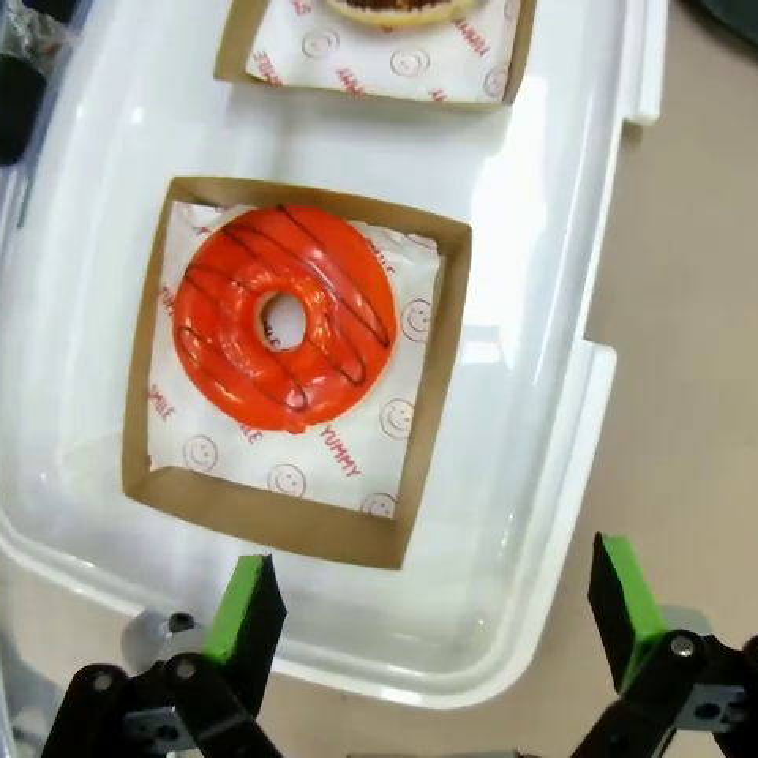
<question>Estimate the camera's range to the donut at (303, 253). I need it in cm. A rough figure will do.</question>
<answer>21</answer>
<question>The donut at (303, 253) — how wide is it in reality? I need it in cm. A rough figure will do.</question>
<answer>9</answer>
